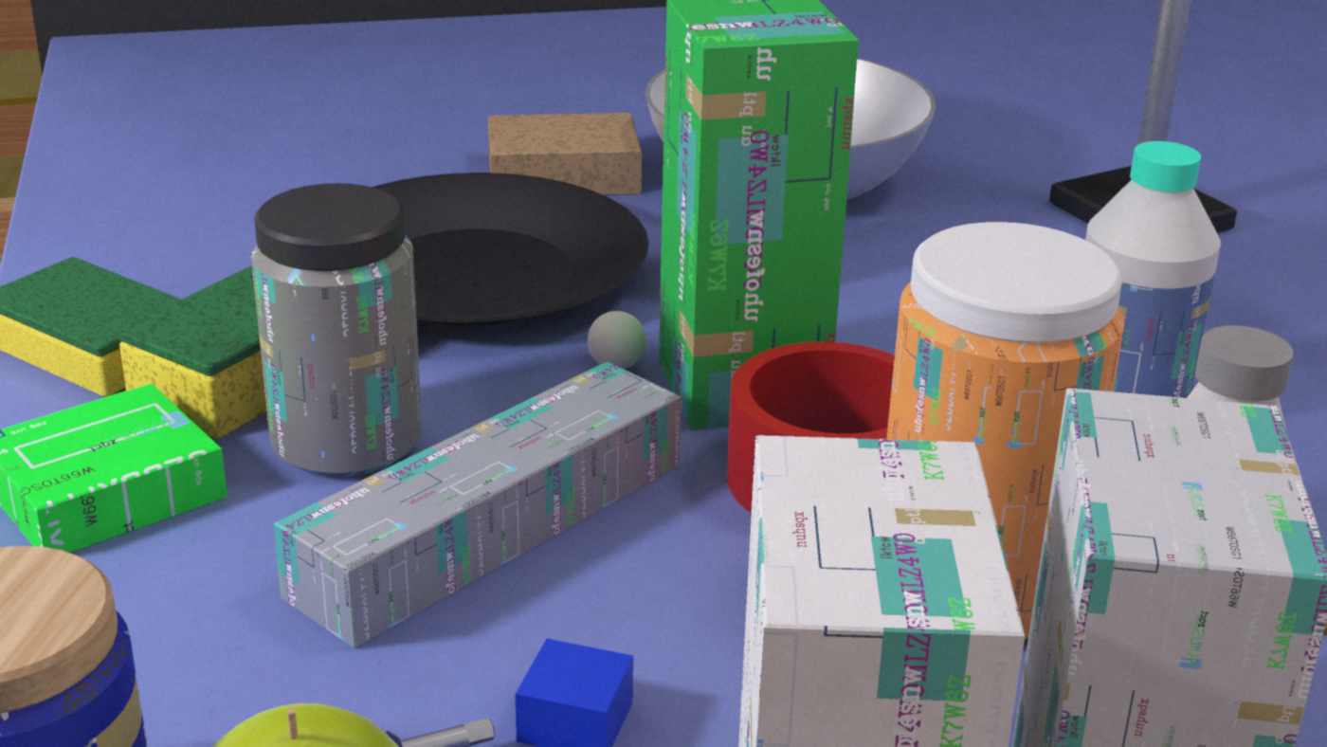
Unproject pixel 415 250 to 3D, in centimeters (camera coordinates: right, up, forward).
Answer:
(-14.2, 7.1, 101.1)

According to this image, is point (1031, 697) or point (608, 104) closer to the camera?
point (1031, 697)

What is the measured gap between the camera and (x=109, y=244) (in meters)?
1.019

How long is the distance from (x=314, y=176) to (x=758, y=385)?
1.387 feet

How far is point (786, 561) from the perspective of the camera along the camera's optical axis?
0.492m

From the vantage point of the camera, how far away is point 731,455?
2.608 ft

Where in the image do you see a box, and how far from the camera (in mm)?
(106, 469), 757 mm

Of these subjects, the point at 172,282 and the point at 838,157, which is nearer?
the point at 838,157

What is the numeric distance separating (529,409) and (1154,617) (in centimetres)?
36.8

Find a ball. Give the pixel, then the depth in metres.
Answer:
[617, 339], 0.881 metres

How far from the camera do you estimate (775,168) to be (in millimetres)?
791

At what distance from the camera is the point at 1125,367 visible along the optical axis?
0.836 m

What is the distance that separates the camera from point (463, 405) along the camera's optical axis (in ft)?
2.840

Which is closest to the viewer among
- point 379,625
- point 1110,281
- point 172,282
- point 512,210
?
point 1110,281

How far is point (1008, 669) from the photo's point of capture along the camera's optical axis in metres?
0.471

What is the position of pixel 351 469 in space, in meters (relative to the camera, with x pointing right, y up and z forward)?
(-0.142, -0.044, 0.798)

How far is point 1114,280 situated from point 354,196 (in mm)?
337

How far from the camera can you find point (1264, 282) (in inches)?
39.64

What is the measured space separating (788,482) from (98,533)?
0.361m
